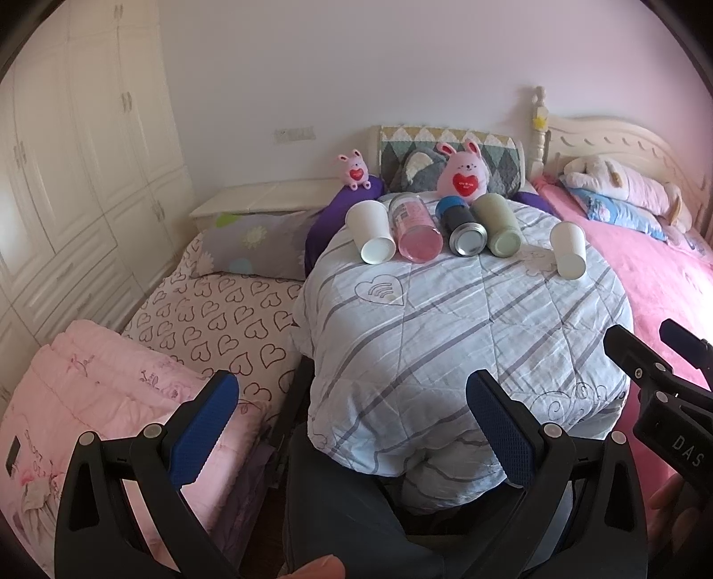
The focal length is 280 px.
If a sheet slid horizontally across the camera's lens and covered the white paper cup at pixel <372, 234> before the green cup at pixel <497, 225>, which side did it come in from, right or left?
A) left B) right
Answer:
A
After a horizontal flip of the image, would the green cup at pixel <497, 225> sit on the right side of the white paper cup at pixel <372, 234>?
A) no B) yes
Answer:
A
